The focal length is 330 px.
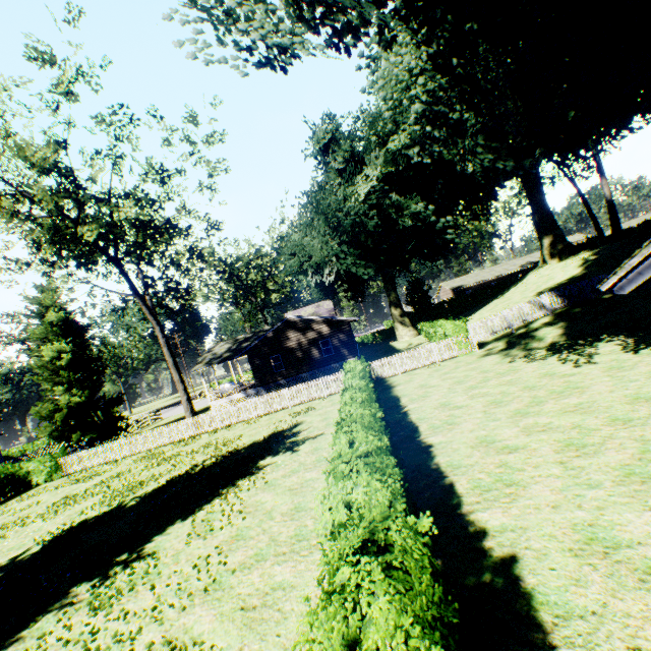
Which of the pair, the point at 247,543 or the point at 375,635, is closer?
the point at 375,635

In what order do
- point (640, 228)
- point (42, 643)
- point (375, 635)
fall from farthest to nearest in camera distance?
point (640, 228)
point (42, 643)
point (375, 635)

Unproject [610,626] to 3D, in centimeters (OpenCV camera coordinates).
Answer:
(314, 330, 358)

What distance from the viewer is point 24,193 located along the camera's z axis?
18.4 metres

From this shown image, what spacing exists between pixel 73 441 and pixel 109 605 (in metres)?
26.5

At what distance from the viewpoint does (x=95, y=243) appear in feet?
69.1

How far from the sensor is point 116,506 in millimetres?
13062

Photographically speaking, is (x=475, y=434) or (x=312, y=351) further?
(x=312, y=351)

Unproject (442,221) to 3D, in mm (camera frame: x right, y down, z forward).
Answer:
(9926, -8809, 27500)

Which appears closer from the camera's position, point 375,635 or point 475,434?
point 375,635

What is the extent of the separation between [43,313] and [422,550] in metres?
37.2

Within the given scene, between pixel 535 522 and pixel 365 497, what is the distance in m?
3.23

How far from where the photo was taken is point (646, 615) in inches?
140

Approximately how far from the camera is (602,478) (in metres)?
5.88

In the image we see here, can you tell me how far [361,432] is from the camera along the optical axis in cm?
688

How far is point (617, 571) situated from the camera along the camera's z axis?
13.6ft

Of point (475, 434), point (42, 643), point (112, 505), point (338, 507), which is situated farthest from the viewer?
point (112, 505)

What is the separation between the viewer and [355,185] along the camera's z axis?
29844 mm

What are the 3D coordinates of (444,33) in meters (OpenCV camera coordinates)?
(4.48, -11.05, 12.30)

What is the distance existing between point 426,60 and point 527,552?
1628 cm

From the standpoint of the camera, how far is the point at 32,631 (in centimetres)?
676

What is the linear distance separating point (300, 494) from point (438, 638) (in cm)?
705

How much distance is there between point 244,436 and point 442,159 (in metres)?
27.7
